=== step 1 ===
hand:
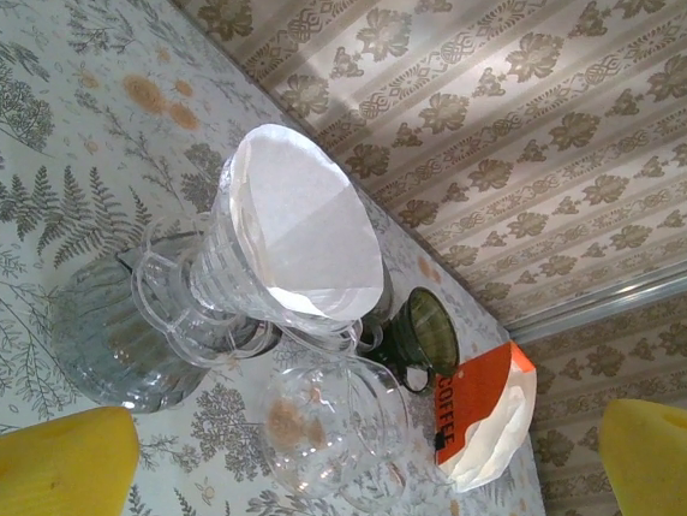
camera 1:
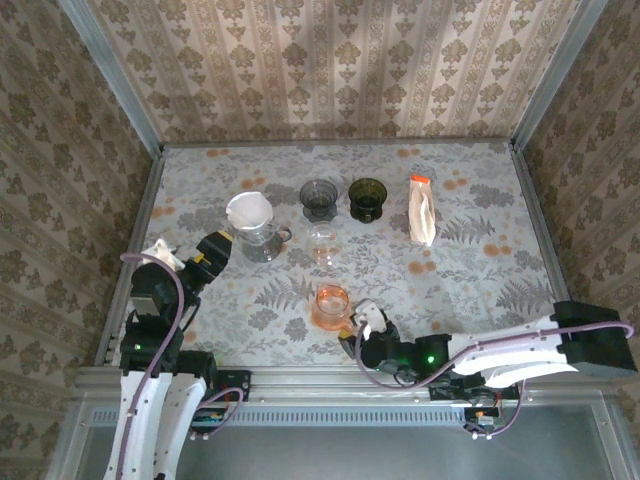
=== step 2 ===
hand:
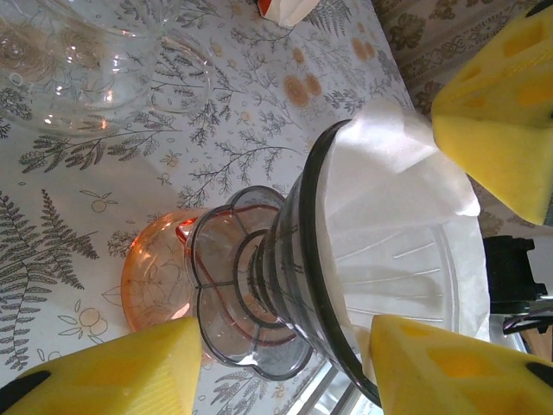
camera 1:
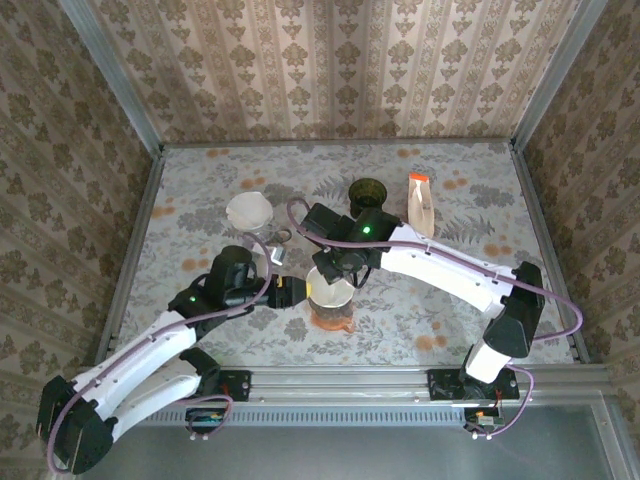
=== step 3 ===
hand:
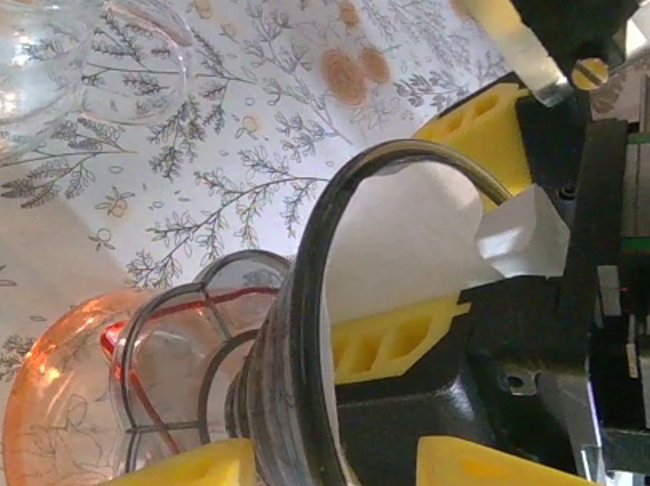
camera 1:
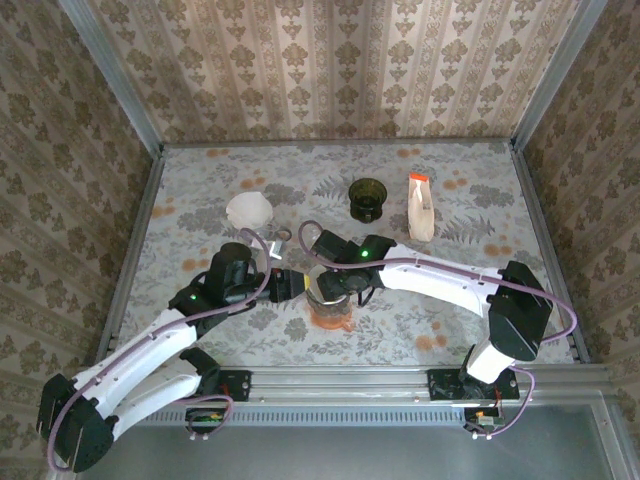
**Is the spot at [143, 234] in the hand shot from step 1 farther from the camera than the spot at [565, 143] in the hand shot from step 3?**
yes

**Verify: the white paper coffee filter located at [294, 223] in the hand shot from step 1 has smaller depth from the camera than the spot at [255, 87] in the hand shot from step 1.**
yes

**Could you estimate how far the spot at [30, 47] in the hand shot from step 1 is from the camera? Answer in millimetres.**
362 mm

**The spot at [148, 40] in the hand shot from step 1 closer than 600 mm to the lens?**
yes

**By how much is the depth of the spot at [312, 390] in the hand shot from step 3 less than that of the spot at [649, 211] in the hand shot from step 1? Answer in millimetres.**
678 mm

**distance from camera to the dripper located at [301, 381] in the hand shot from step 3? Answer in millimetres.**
102 mm

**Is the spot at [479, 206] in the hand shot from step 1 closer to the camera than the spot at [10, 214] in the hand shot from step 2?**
no

